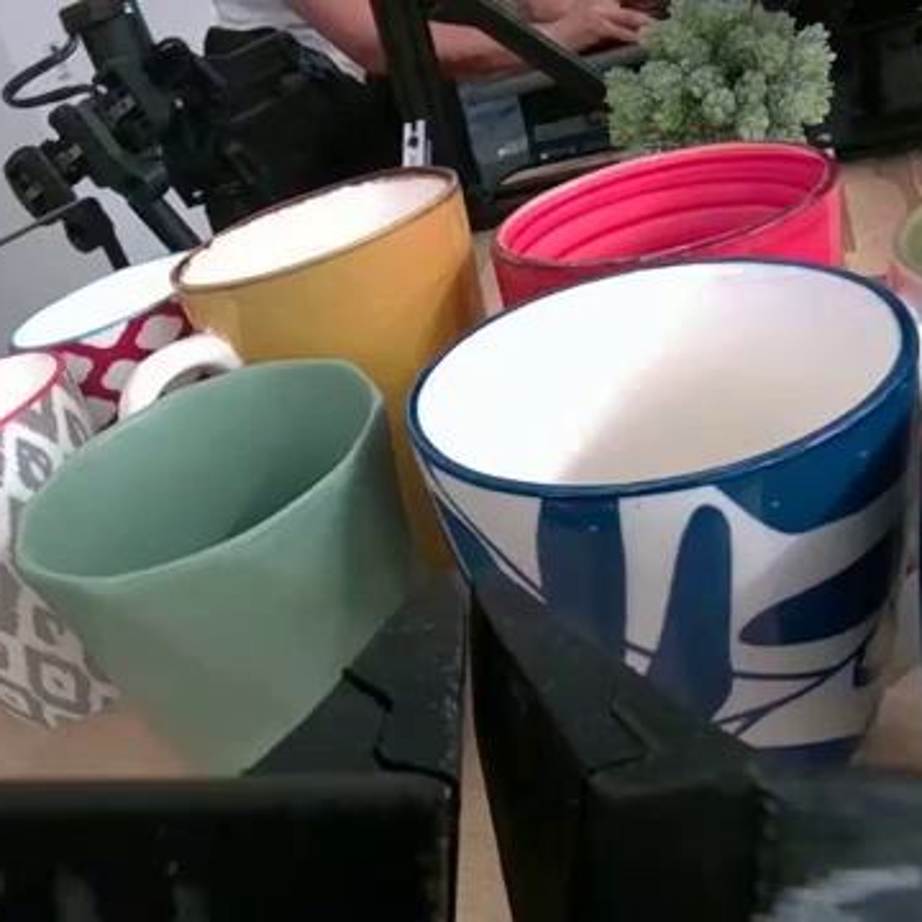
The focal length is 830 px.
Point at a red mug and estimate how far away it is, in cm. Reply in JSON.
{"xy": [718, 201], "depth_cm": 24.2}
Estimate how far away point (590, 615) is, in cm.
12.6
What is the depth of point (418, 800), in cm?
3.5
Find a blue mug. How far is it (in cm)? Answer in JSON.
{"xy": [662, 421], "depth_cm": 18.1}
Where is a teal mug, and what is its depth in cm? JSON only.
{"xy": [234, 549], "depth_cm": 15.0}
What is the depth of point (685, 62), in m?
0.537
